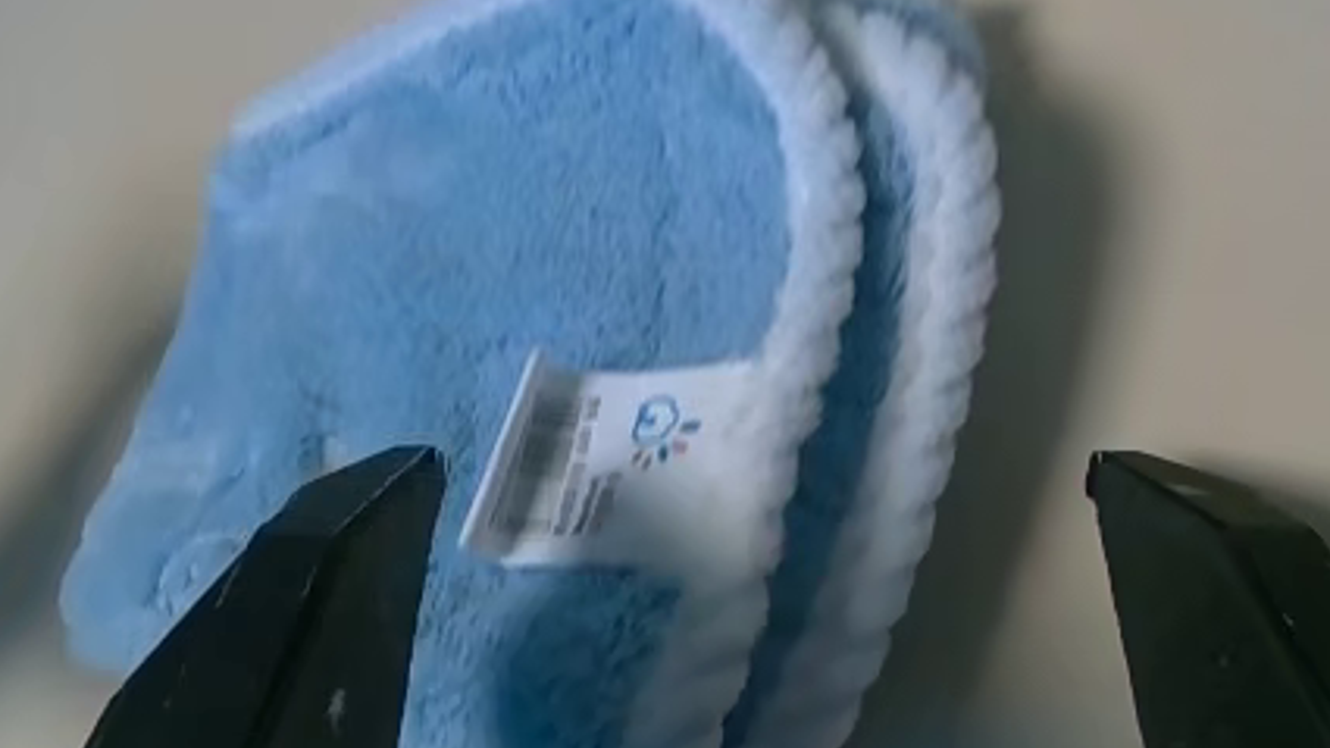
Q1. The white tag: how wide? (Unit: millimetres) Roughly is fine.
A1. Best guess: 23 mm.

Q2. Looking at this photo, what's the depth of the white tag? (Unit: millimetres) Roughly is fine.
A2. Looks like 142 mm.

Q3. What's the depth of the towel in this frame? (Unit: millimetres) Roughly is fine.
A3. I'd say 155 mm.

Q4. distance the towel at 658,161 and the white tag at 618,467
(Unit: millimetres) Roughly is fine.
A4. Roughly 40 mm.

